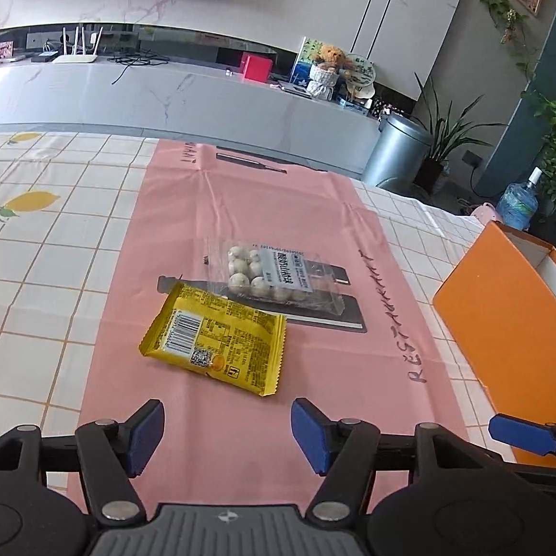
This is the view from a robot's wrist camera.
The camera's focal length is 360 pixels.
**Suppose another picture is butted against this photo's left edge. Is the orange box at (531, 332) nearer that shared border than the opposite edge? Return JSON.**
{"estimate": "no"}

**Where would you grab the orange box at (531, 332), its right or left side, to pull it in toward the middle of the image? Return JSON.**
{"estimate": "left"}

